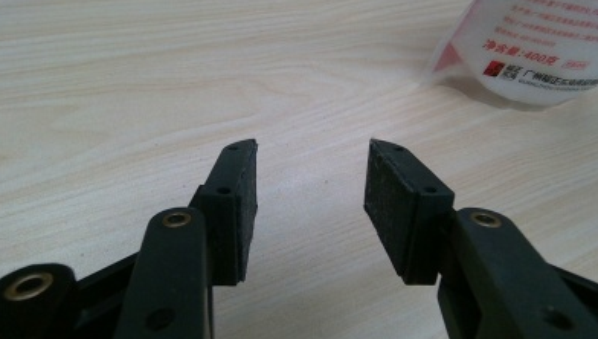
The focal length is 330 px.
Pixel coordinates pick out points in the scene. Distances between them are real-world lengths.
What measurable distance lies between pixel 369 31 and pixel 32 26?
20.4cm

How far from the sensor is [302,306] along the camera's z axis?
0.128 metres

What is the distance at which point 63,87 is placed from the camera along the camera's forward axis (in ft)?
0.535

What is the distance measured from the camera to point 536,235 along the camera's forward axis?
0.529 ft

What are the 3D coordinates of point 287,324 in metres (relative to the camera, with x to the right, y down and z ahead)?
(-0.004, 0.058, 0.124)

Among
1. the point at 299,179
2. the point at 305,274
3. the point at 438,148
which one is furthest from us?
the point at 438,148

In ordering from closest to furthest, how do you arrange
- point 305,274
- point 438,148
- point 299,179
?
point 305,274
point 299,179
point 438,148

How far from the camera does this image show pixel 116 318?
0.063 metres

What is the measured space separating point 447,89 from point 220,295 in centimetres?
17.7

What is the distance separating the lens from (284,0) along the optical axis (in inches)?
9.04

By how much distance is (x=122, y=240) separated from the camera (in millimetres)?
130

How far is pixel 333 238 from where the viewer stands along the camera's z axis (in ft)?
0.474

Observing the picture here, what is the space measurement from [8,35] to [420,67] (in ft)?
0.785

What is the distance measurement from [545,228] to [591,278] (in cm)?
2.7

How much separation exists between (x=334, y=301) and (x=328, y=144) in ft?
0.249

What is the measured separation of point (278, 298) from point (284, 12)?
0.182 metres

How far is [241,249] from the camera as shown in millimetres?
85

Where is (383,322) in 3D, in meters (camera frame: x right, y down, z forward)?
(0.033, 0.060, 0.130)

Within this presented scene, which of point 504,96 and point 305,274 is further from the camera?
point 504,96

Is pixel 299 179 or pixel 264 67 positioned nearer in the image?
pixel 299 179

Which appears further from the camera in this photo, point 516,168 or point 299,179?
point 516,168

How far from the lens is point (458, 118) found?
0.195 m

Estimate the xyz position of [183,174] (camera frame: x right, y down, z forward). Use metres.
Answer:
(-0.052, 0.002, 0.149)
